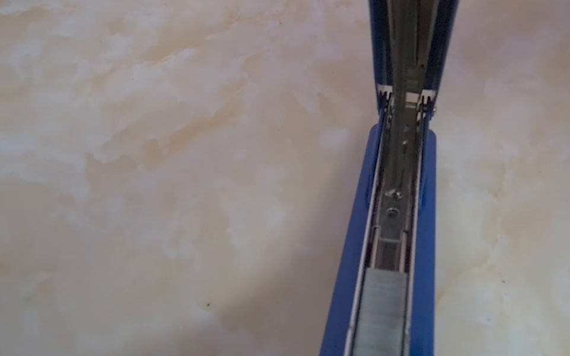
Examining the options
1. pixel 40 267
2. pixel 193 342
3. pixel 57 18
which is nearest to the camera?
pixel 193 342

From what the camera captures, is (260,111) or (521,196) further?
(260,111)

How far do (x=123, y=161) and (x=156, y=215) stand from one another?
31 millimetres

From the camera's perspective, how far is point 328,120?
0.20 metres

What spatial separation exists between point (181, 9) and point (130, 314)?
6.06 inches

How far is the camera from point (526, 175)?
17.5 centimetres

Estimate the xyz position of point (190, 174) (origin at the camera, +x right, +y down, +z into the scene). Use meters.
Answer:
(-0.041, -0.001, 0.197)

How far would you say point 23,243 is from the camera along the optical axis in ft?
0.63

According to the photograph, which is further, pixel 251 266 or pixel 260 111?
pixel 260 111

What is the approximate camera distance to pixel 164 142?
0.674 ft

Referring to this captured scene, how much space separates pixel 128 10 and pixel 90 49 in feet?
0.10

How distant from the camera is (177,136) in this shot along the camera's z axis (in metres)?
0.21

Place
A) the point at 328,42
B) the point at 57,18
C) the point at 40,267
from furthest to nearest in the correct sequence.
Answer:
the point at 57,18
the point at 328,42
the point at 40,267

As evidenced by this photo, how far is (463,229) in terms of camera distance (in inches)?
6.63

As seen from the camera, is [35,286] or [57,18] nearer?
[35,286]

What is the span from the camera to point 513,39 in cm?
20.8

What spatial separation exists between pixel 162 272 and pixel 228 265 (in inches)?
1.06

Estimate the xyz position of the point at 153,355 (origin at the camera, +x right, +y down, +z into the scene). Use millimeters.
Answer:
(-48, 64, 166)

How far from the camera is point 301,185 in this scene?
0.615 ft

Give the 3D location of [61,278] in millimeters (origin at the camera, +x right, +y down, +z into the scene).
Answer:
(-88, 39, 184)

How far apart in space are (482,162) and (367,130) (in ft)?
0.19

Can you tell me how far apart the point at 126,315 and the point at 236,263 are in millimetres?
45

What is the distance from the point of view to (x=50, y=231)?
7.62 inches
